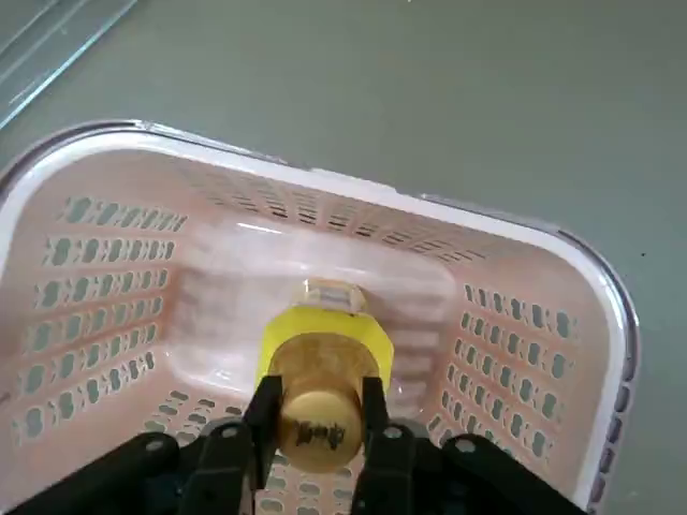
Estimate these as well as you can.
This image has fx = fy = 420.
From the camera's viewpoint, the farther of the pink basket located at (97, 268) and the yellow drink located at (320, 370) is the pink basket.
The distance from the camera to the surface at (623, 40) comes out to 360 mm.
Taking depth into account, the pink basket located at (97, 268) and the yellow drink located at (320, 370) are 162 mm apart.
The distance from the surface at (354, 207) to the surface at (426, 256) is 145 mm.
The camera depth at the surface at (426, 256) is 344 mm.
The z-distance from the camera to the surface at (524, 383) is 248 mm.
